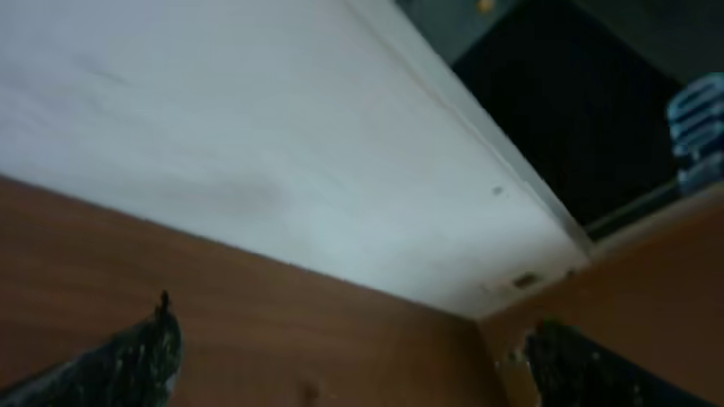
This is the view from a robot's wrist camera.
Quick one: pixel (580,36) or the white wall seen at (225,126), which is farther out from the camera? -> Pixel (580,36) sits farther back.
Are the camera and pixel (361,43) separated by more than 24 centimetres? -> Yes.
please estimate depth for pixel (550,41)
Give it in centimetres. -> I'd say 119.3 centimetres.
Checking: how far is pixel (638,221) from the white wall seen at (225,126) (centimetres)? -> Straight line: 97.2 centimetres.
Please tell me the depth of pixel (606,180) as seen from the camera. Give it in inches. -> That's 36.7 inches.
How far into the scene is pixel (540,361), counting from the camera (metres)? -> I'd say 0.093 metres.
